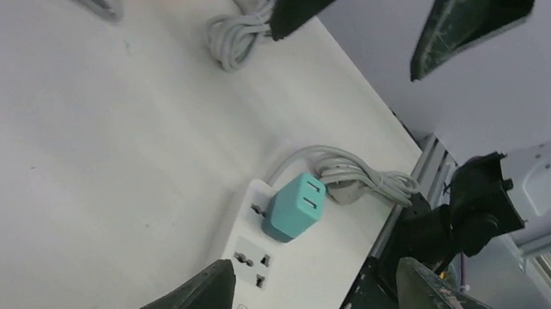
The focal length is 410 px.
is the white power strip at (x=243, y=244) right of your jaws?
Nope.

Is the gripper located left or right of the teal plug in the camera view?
right

